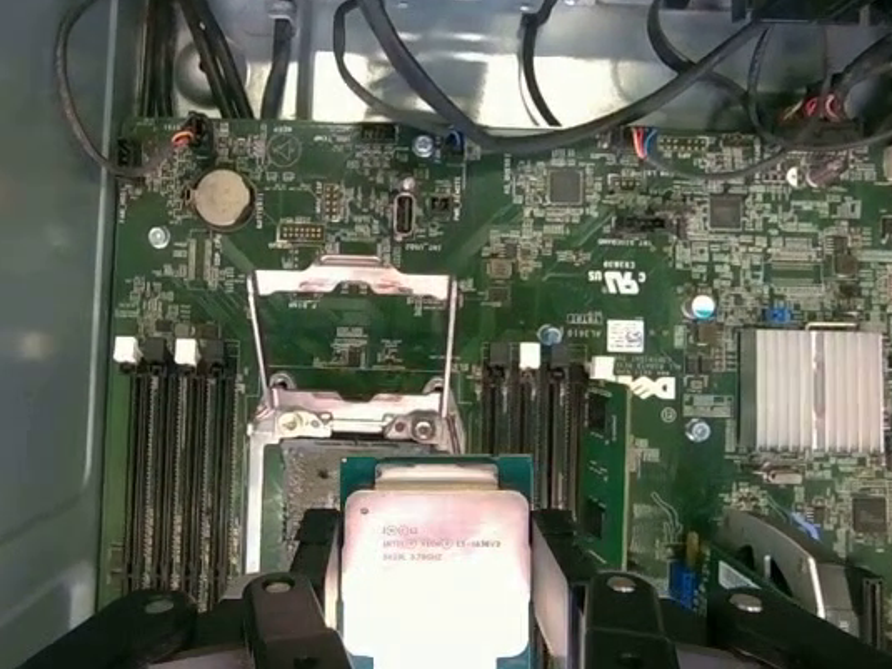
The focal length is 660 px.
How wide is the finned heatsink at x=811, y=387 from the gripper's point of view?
Just about 4.7 cm.

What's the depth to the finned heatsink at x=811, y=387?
About 22.1 cm.

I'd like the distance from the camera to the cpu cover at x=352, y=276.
Depth: 23.8 cm.

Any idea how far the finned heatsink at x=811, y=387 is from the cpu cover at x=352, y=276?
Straight line: 16.1 cm.

